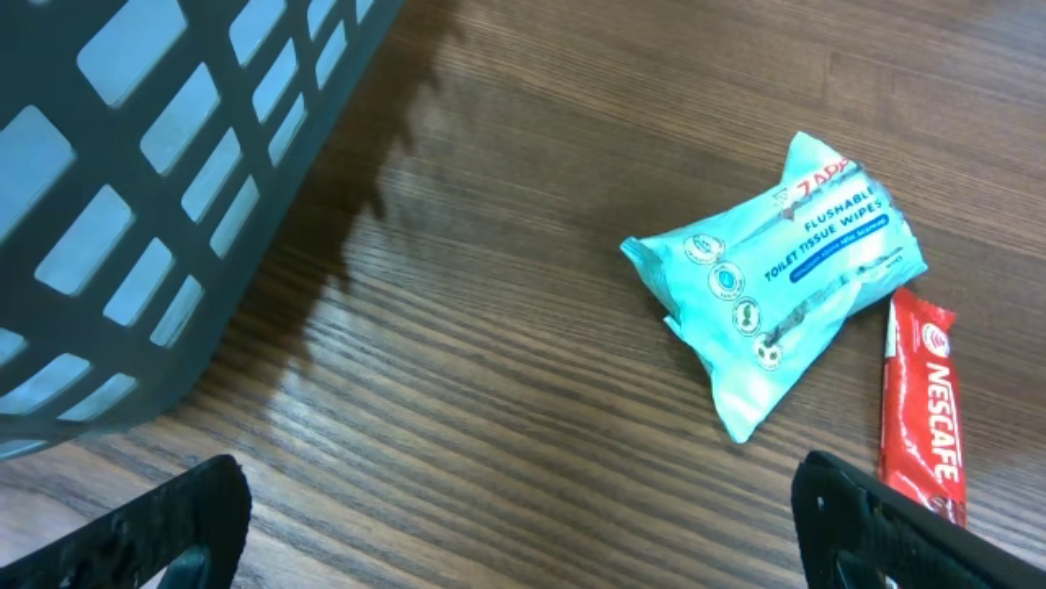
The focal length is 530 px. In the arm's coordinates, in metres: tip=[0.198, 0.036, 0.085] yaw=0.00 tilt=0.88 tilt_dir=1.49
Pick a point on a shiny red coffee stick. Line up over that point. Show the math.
Shiny red coffee stick: at (924, 401)
Going straight down, the gripper lands at: (491, 505)
Offset right in the picture ≈ 0.169 m
Offset up in the picture ≈ 0.039 m
Picture right, in the arm's axes = (cos(yaw), sin(yaw)) = (cos(0.00), sin(0.00)) = (1.000, 0.000)
Picture up, in the arm's axes = (-sin(yaw), cos(yaw)) = (0.000, 1.000)
Move = offset right × picture right + offset up × picture up = 0.169 × (1.000, 0.000) + 0.039 × (0.000, 1.000) = (0.169, 0.039) m
Target = tip + move = (0.198, 0.036) + (0.169, 0.039) = (0.367, 0.075) m
Distance to move = √(0.169² + 0.039²) = 0.173 m
Lined up to begin with (within 0.02 m)? 0.173 ≥ 0.02, so no
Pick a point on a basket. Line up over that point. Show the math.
Basket: at (147, 197)
Going straight down, the gripper lands at: (491, 505)
Offset right in the picture ≈ -0.085 m
Offset up in the picture ≈ 0.061 m
Picture right, in the arm's axes = (cos(yaw), sin(yaw)) = (cos(0.00), sin(0.00)) = (1.000, 0.000)
Picture up, in the arm's axes = (-sin(yaw), cos(yaw)) = (0.000, 1.000)
Move = offset right × picture right + offset up × picture up = -0.085 × (1.000, 0.000) + 0.061 × (0.000, 1.000) = (-0.085, 0.061) m
Target = tip + move = (0.198, 0.036) + (-0.085, 0.061) = (0.113, 0.097) m
Distance to move = √((-0.085)² + 0.061²) = 0.105 m
Lined up to begin with (within 0.02 m)? 0.105 ≥ 0.02, so no
